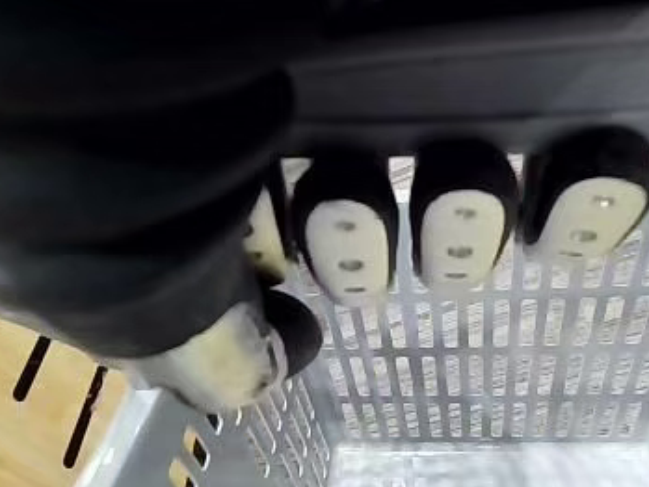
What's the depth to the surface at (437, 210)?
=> 0.08 meters.
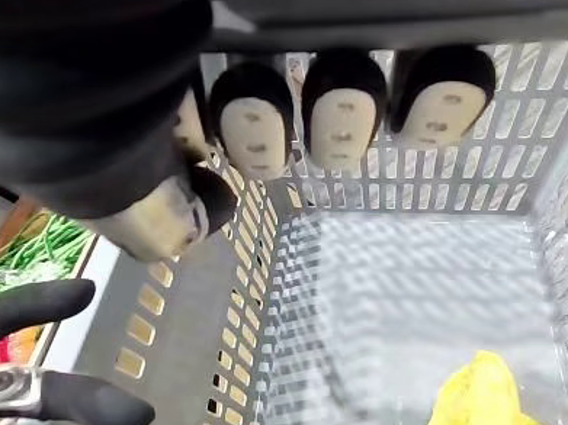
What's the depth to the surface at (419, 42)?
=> 0.08 meters.
